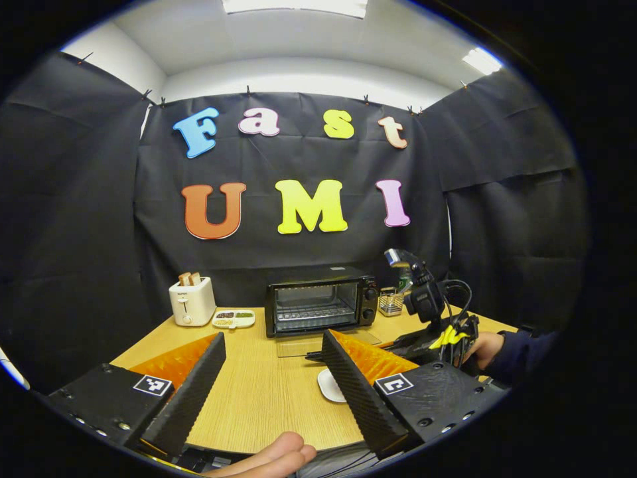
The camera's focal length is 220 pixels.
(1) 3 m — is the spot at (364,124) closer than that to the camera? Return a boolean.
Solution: True
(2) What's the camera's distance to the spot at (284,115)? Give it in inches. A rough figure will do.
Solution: 38 in, roughly.
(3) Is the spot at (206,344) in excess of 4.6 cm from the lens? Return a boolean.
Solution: True
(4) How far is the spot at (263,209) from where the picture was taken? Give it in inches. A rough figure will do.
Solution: Around 36 in.
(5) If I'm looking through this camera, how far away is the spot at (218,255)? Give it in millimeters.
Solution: I'd say 857 mm.
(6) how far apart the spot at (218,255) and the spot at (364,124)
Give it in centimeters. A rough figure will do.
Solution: Around 116 cm, point to point.
